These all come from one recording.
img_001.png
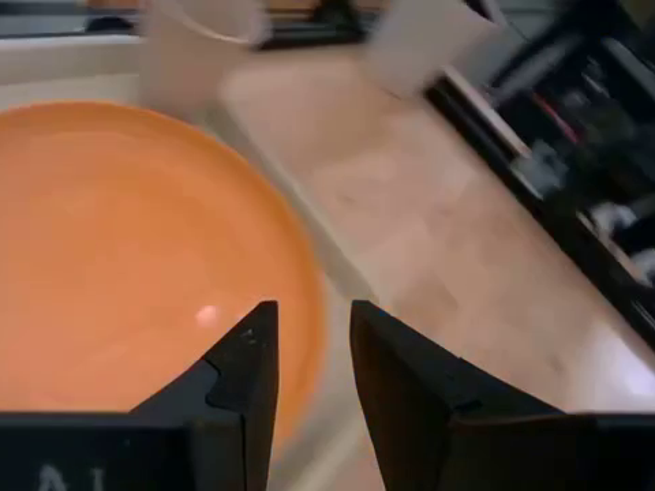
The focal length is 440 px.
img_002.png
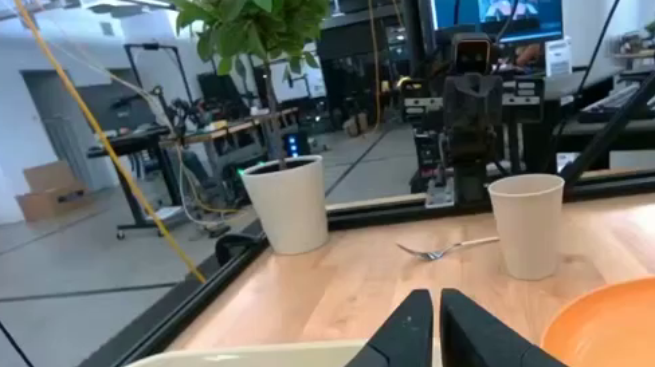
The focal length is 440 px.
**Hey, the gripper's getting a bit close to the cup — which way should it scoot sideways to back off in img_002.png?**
left

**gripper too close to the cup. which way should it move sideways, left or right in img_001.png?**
right

